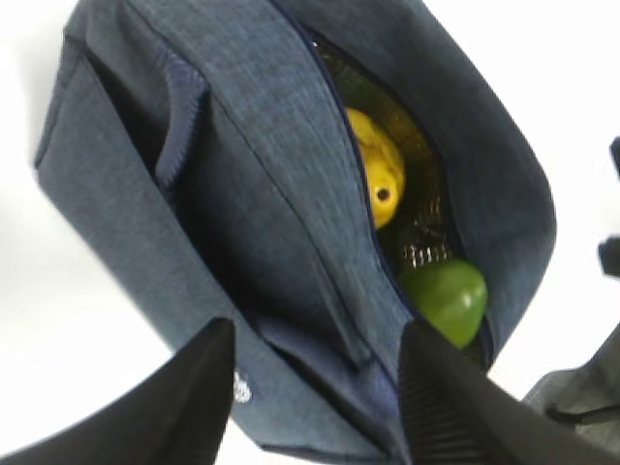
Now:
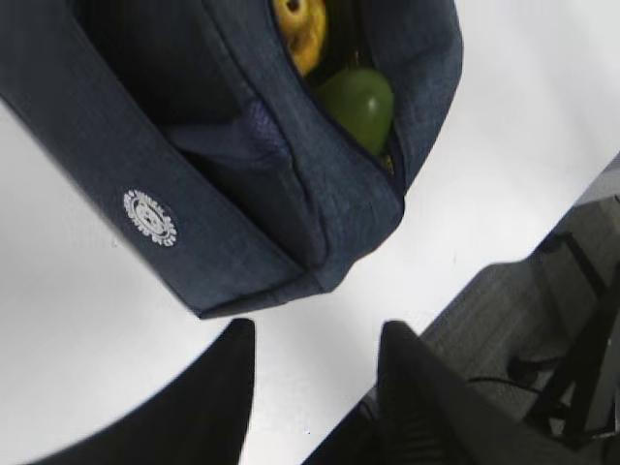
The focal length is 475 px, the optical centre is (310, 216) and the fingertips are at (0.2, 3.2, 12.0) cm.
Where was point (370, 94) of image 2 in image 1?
[464, 291]
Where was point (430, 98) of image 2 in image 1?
[522, 283]
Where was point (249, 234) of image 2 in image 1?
[332, 421]
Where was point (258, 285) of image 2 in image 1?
[331, 449]
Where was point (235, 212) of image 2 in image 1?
[318, 400]
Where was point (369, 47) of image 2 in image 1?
[456, 227]
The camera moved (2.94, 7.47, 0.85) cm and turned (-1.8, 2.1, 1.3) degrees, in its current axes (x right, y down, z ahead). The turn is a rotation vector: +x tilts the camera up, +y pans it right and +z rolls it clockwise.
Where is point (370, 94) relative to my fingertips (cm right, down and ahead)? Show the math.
In image 1: (464, 291)
Lens distortion: small
Without the rotation = (464, 291) rotated by (1.8, -2.1, -1.3) degrees = (446, 272)
Shift in y = 272 - 94 = 178 px
Pixels from centre = 272 - 216 = 56 px
Depth = (focal length * move down - pixels from centre * move ahead) / shift = (475 * 7.47 - 56 * 0.85) / 178 = (3548.25 - 47.6) / 178 = 3500.65 / 178 = 19.7 cm
Right of the camera = (x - centre x) * depth / focal length = (370 - 310) * 19.7 / 475 = 2.5 cm
Down from the camera = (y - centre y) * depth / focal length = (94 - 216) * 19.7 / 475 = -5.1 cm
From the fingertips = (right, down, depth) - fingertips = (2.5, -5.1, 19.7) - (0.2, 3.2, 12.0) = (2.3, -8.3, 7.7) cm
Is that point where the fingertips would close? no
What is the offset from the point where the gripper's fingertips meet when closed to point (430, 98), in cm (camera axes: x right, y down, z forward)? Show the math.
In image 1: (522, 283)
Lens distortion: small
Without the rotation = (522, 283) rotated by (1.8, -2.1, -1.3) degrees = (502, 262)
Shift in y = 262 - 98 = 164 px
Pixels from centre = 262 - 216 = 46 px
Depth = (focal length * move down - pixels from centre * move ahead) / shift = (475 * 7.47 - 46 * 0.85) / 164 = (3548.25 - 39.1) / 164 = 3509.15 / 164 = 21.4 cm
Right of the camera = (x - centre x) * depth / focal length = (430 - 310) * 21.4 / 475 = 5.4 cm
Down from the camera = (y - centre y) * depth / focal length = (98 - 216) * 21.4 / 475 = -5.3 cm
From the fingertips = (right, down, depth) - fingertips = (5.4, -5.3, 21.4) - (0.2, 3.2, 12.0) = (5.2, -8.5, 9.4) cm
Is that point where the fingertips would close? no
